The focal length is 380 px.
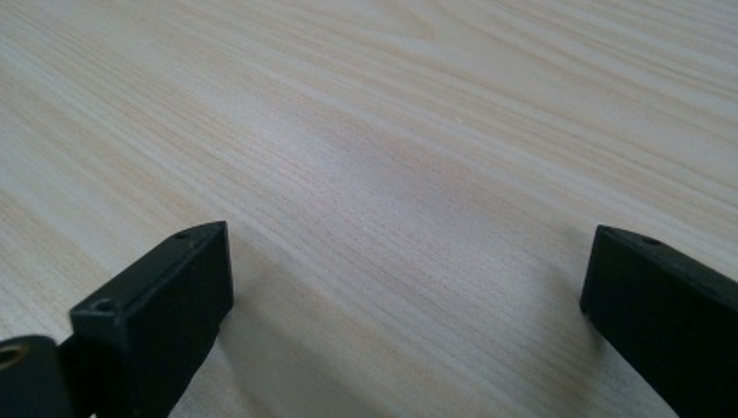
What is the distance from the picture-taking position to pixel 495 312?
0.099 m

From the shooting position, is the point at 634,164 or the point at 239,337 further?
the point at 634,164

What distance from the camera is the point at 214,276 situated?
0.244ft

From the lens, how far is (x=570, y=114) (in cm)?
12.9

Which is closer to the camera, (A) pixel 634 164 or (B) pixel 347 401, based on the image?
(B) pixel 347 401

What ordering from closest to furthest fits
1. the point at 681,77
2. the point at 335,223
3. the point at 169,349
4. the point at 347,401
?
the point at 169,349, the point at 347,401, the point at 335,223, the point at 681,77

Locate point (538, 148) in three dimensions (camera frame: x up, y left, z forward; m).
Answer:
(0.019, -0.055, 0.122)

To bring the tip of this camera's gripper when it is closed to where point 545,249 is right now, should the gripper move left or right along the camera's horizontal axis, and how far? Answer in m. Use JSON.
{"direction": "right", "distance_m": 0.041}

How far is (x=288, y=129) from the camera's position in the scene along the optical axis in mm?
126

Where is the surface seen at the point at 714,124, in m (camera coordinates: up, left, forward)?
(0.028, -0.116, 0.126)

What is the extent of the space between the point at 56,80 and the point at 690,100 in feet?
0.744

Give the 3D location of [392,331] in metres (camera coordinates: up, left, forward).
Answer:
(-0.032, -0.006, 0.097)

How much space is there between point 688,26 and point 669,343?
0.485 feet

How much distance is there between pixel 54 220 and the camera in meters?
0.112

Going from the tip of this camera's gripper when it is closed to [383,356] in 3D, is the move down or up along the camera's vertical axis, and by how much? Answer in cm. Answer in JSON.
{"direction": "down", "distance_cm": 3.0}

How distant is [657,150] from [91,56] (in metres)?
0.204

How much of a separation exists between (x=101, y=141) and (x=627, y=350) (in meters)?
0.156

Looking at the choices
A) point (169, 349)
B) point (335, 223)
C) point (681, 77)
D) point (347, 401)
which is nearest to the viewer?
point (169, 349)

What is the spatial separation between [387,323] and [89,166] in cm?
10.6

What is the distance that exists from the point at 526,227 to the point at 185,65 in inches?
5.19

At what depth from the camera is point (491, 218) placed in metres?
0.111

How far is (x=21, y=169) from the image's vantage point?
120 millimetres

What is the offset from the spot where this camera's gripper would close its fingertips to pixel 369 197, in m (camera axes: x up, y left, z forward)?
(0.010, 0.008, 0.002)

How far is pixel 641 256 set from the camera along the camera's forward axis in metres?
0.068

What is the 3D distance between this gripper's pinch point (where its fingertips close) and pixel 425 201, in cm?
1.2

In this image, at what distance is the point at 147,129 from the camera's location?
127mm
